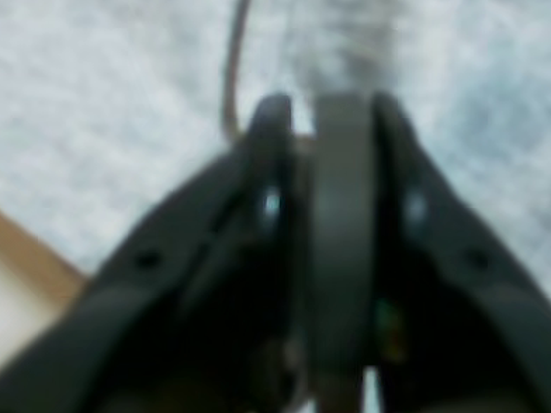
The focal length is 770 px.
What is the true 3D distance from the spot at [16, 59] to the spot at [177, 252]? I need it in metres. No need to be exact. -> 0.09 metres
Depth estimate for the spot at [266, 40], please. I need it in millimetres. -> 154 millimetres
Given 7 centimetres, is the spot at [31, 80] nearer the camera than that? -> No
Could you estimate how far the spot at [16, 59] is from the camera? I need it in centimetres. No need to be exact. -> 16 centimetres
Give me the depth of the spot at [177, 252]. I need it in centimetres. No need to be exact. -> 9 centimetres
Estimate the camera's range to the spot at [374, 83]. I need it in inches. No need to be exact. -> 6 inches
